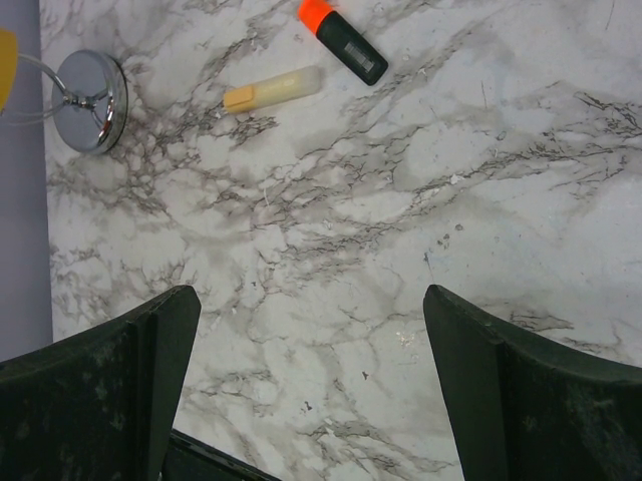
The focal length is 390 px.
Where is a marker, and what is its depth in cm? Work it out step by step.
Location: (326, 24)
Opposite edges: (330, 50), (353, 28)
Apparent size = √((353 − 330)² + (50 − 28)²) = 32 px
Actual size ≈ 2.6 cm
Depth = focal length × actual size / apparent size = 390 × 2.6 / 32 = 31.7 cm
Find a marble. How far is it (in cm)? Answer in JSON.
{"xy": [477, 174], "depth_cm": 29.3}
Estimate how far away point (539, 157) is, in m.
0.270
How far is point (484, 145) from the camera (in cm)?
29.0
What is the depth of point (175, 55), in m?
0.485
